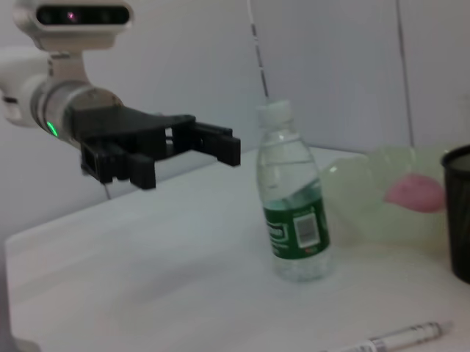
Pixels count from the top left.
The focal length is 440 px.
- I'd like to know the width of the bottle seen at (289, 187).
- approx. 5.7 centimetres
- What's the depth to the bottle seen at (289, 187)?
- approx. 40.4 centimetres
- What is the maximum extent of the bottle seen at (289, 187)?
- approx. 17.2 centimetres
